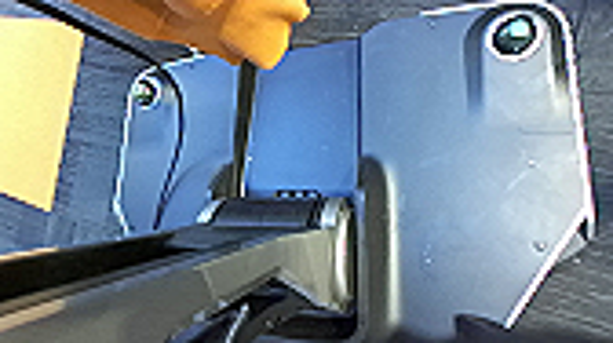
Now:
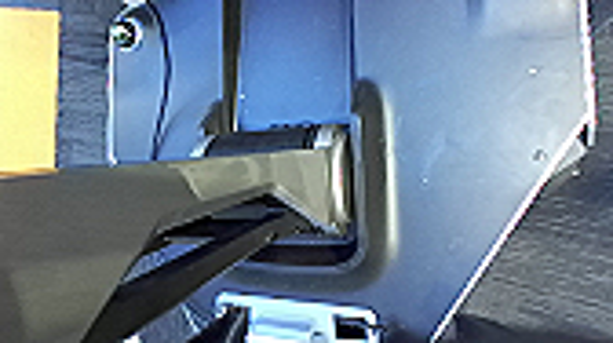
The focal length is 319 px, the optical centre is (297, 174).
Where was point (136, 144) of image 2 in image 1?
[144, 198]
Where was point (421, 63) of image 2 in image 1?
[424, 146]
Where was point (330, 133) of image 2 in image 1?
[336, 208]
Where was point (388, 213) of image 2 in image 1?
[390, 291]
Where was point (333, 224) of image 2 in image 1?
[335, 304]
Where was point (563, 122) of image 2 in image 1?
[563, 214]
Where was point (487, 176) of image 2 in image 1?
[489, 262]
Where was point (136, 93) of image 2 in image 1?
[149, 148]
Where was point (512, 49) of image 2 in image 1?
[511, 140]
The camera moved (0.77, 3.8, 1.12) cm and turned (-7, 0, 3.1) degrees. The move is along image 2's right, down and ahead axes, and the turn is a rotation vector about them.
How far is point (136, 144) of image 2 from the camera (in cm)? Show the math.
Match in image 1: (144, 198)
Lens distortion: small
Without the rotation = (144, 198) rotated by (7, 0, -3.1) degrees = (145, 167)
Parallax in y = 167 - 144 = 23 px
Pixels from centre = 167 - 174 = -7 px
Depth = (focal length * move down - pixels from centre * move ahead) / parallax = (319 * 3.8 - (-7) * 1.12) / 23 = (1212.2 - (-7.84)) / 23 = 1220.04 / 23 = 53.0 cm
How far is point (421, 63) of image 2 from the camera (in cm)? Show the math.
Match in image 1: (424, 146)
Lens distortion: small
Without the rotation = (424, 146) rotated by (7, 0, -3.1) degrees = (424, 99)
Parallax in y = 99 - 63 = 36 px
Pixels from centre = 99 - 174 = -75 px
Depth = (focal length * move down - pixels from centre * move ahead) / parallax = (319 * 3.8 - (-75) * 1.12) / 36 = (1212.2 - (-84)) / 36 = 1296.2 / 36 = 36.0 cm
